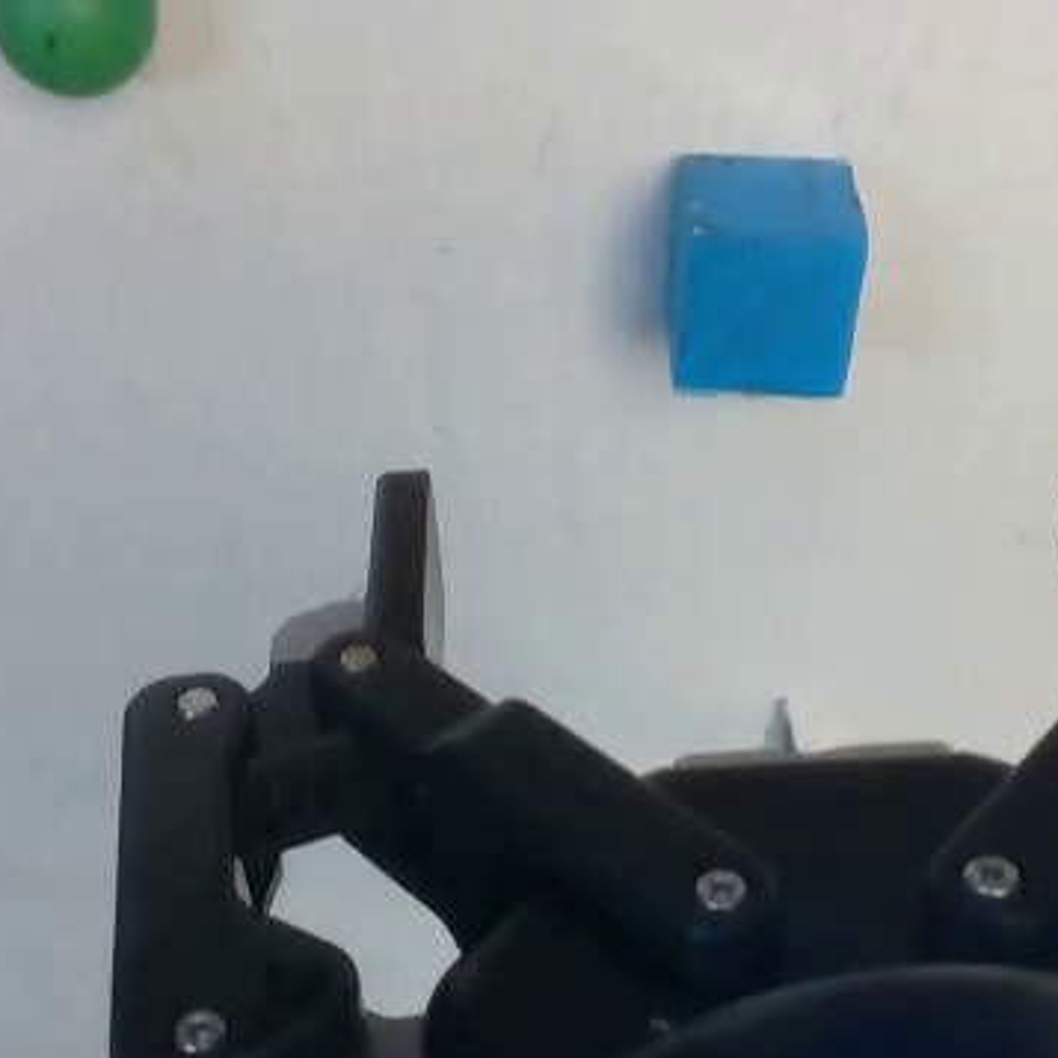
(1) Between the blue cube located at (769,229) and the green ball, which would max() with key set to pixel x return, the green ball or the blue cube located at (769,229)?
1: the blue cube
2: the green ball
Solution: 1
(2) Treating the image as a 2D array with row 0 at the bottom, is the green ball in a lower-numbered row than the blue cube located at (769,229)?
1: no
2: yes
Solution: 1
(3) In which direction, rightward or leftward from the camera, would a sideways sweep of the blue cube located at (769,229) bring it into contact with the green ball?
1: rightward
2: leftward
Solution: 2
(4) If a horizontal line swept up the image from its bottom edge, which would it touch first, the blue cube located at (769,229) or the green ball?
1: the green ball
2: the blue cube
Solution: 2
